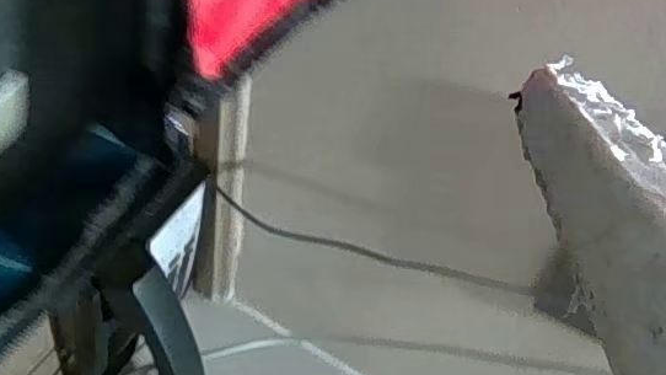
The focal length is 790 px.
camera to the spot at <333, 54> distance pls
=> Depth: 533 millimetres.
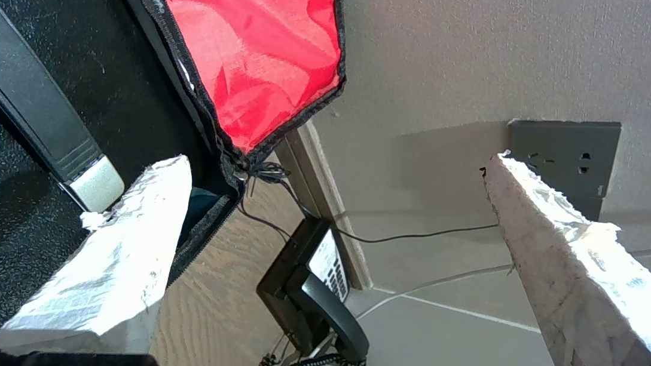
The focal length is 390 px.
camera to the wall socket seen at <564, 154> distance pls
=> Depth: 409 millimetres.
